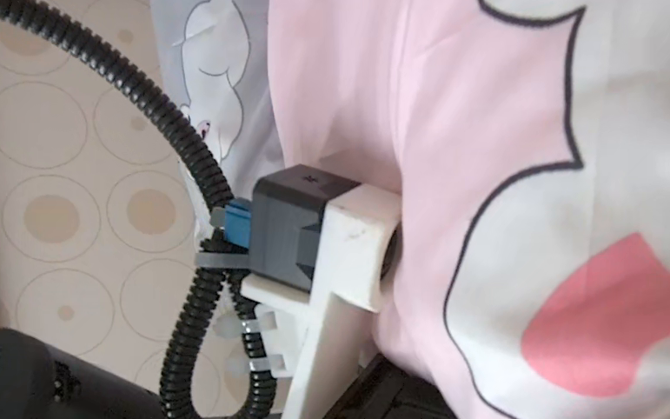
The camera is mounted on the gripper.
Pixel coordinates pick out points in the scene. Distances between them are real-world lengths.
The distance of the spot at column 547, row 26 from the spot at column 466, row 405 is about 0.063 meters.
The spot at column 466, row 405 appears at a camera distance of 0.105 meters.
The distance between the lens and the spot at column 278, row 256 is 0.194 meters.
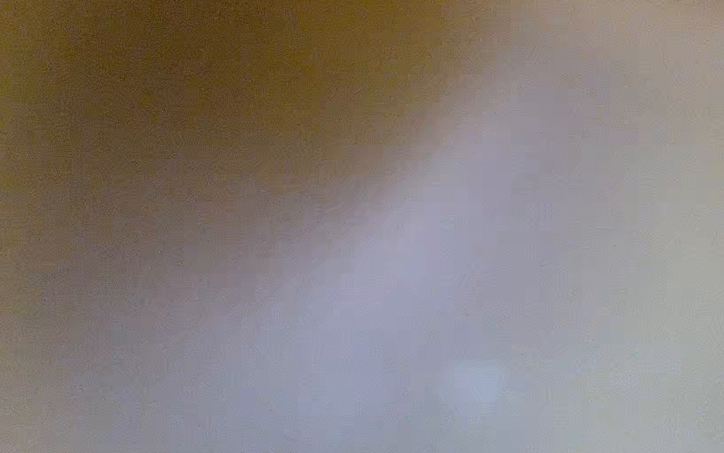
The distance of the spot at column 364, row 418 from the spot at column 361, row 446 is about 0.005 meters.
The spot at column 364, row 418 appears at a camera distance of 0.051 meters.
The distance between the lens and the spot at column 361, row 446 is 0.051 meters.
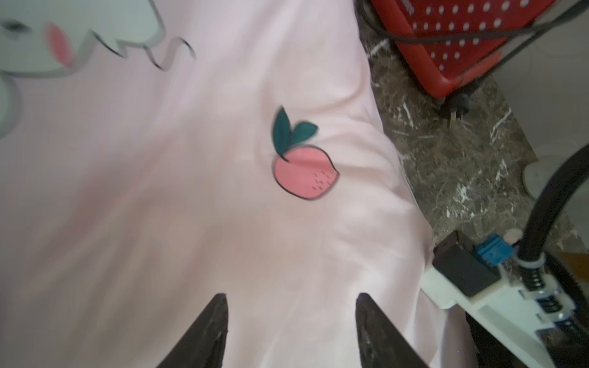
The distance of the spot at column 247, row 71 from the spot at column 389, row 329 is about 0.196 meters.
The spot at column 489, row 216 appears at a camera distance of 0.350 meters.
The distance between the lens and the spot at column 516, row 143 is 0.396 meters.
